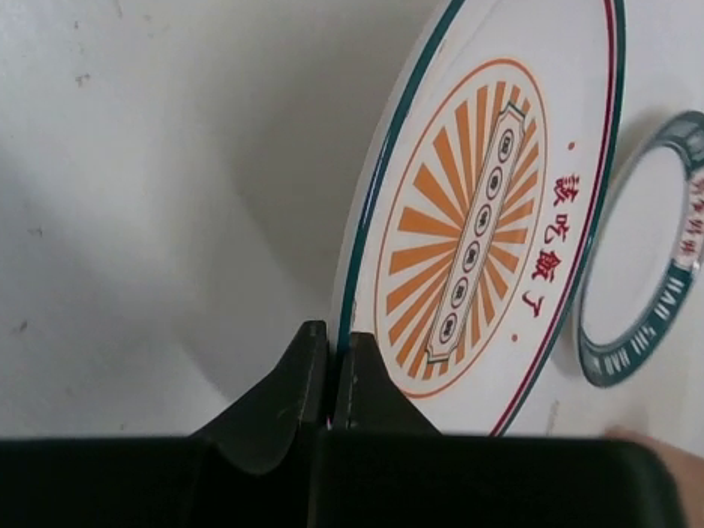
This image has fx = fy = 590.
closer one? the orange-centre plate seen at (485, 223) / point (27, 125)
point (27, 125)
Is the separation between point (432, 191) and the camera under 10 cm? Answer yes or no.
No
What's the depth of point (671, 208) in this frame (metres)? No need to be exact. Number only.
0.44
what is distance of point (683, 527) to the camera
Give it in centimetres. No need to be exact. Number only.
3
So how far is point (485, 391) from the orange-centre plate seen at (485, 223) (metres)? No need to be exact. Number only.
0.08
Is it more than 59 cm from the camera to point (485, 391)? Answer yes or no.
No
